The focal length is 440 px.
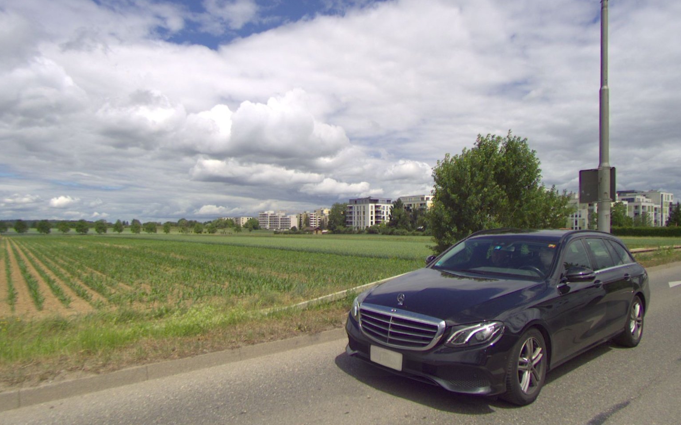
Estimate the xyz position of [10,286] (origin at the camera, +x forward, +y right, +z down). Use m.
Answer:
(18.48, -14.32, 3.10)

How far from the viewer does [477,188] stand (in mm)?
10268

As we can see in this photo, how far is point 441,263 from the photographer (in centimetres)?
546

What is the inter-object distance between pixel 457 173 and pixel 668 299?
16.1 feet

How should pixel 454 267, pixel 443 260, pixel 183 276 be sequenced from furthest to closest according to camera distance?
pixel 183 276 → pixel 443 260 → pixel 454 267

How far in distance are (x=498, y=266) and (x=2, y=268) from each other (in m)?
33.8

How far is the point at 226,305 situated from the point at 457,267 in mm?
9588

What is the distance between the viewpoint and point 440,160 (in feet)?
39.6

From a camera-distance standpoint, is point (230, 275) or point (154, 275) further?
point (230, 275)

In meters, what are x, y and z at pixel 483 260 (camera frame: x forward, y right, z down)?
(5.98, 1.92, 0.63)

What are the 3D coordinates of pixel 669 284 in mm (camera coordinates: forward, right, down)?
(11586, 8473, 1802)

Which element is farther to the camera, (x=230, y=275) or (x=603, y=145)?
(x=230, y=275)

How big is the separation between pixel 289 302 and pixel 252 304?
49.7 inches

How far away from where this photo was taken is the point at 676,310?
7.95 m

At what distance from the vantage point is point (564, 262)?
15.7 feet

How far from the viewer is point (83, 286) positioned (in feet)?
63.2

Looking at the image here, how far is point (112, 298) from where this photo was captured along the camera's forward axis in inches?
565

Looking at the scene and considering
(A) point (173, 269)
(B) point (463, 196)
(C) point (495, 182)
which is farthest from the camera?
(A) point (173, 269)

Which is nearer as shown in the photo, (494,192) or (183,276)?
(494,192)

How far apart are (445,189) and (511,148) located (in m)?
1.77

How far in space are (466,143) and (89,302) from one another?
13.6m

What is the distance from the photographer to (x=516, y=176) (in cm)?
1091

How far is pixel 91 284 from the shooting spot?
61.8 feet
